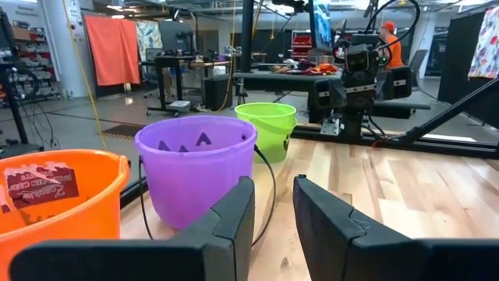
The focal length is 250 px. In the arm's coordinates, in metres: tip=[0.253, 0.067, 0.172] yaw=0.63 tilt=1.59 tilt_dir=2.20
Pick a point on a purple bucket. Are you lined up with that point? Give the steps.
Purple bucket: pixel (195, 172)
Spot straight below the gripper: below the picture
Error right in the picture ≈ -0.077 m
Error up in the picture ≈ 0.170 m
Picture right, in the arm's axes = (cos(yaw), sin(yaw)) = (cos(0.63), sin(0.63)) = (0.808, 0.589)
Picture up, in the arm's axes = (-sin(yaw), cos(yaw)) = (-0.589, 0.808)
Move = error right × picture right + error up × picture up = -0.077 × (0.808, 0.589) + 0.170 × (-0.589, 0.808) = (-0.162, 0.092) m
Goal = tip + move = (0.253, 0.067) + (-0.162, 0.092) = (0.091, 0.159) m
Distance to move = √((-0.162)² + 0.092²) = 0.186 m
Lined up (within 0.02 m)? 0.186 ≥ 0.02, so no
